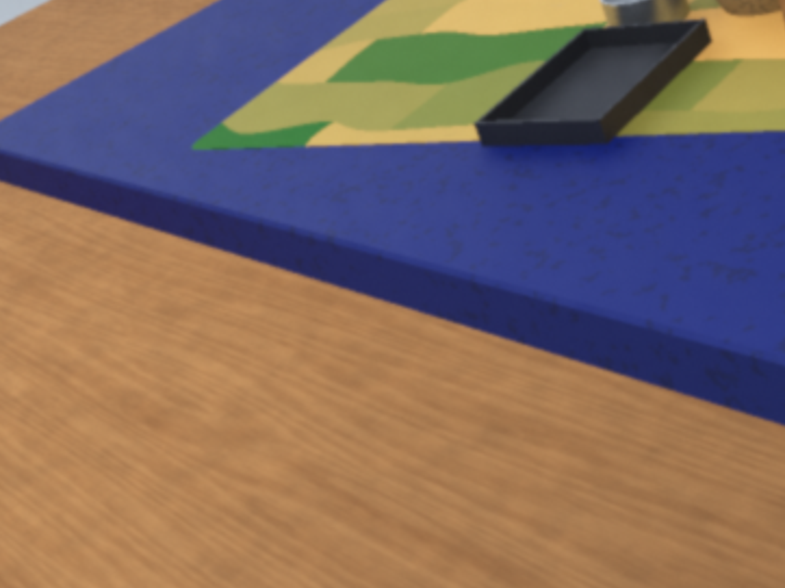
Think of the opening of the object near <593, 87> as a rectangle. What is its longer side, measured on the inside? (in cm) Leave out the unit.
9.7

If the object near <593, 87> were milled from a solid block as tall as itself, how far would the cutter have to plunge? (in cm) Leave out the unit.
1.0

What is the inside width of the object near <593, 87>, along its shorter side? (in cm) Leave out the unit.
6.7

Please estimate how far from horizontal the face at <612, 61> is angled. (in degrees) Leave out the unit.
0

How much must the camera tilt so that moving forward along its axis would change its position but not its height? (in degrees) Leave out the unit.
26

